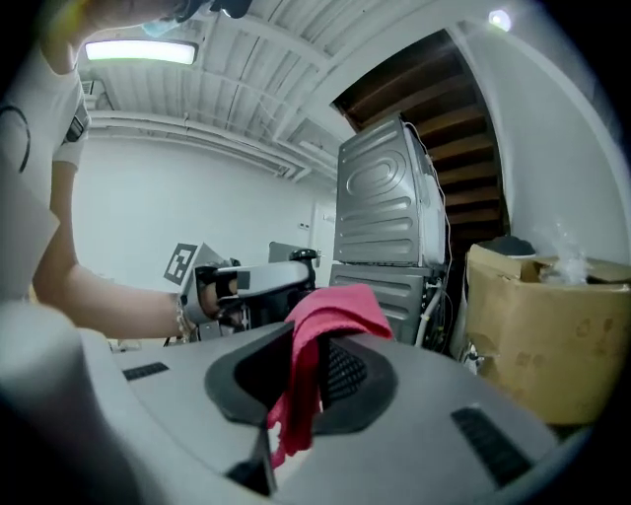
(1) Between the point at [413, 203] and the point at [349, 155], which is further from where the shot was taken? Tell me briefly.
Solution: The point at [349, 155] is the farther one.
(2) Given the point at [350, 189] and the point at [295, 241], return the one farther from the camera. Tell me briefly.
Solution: The point at [295, 241].
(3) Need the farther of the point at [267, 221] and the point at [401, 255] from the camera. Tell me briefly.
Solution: The point at [267, 221], it's more distant.
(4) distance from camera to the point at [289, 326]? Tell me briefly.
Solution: 9.6 cm from the camera.
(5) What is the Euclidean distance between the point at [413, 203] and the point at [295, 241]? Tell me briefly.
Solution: Around 196.4 cm.
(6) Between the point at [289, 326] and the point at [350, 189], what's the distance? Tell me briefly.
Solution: That's roughly 86.3 cm.
